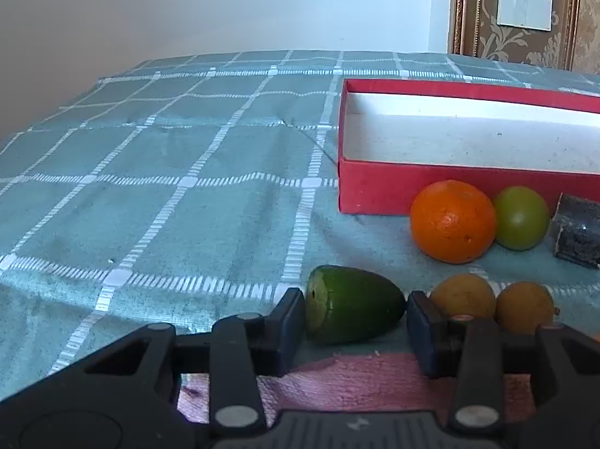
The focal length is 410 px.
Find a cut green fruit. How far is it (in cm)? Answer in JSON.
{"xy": [351, 304], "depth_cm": 13.7}
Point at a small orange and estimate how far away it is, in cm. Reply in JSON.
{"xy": [452, 215], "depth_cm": 18.4}
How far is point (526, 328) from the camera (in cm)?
14.2
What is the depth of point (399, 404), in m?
0.12
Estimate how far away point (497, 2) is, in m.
0.85
